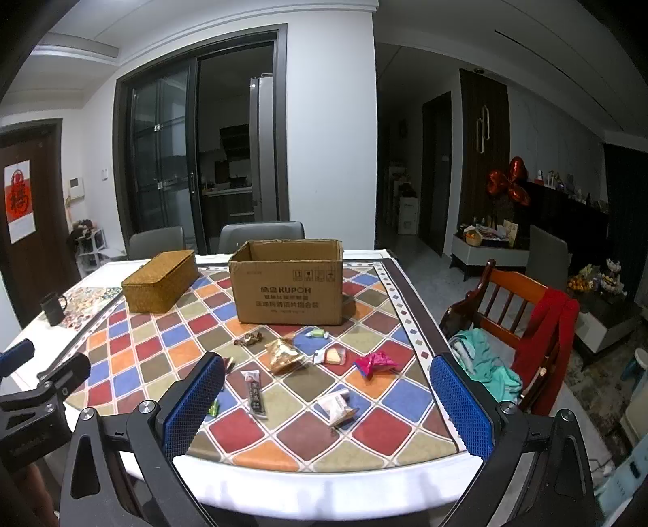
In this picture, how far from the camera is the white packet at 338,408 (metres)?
0.306m

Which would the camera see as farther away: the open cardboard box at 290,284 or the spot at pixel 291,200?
The spot at pixel 291,200

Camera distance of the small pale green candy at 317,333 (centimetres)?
49.2cm

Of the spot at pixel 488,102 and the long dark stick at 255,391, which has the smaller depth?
The long dark stick at 255,391

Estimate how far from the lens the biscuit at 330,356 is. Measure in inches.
16.9in

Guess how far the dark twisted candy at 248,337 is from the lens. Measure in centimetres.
46.5cm

